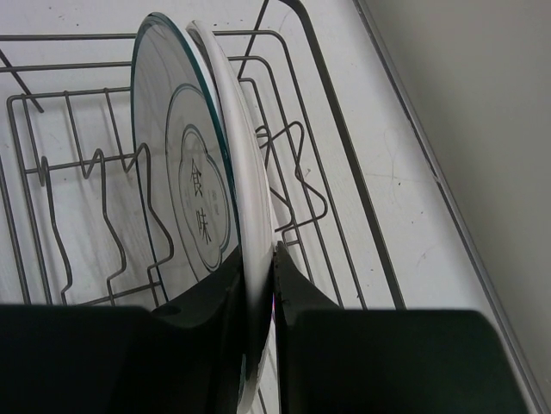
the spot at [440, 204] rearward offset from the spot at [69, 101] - 13 cm.
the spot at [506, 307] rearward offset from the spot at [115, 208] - 13 cm.
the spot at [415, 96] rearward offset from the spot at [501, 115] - 8 cm.
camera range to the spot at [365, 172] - 40 cm.
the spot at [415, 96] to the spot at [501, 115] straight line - 11 cm.
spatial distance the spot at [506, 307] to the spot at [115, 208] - 47 cm.
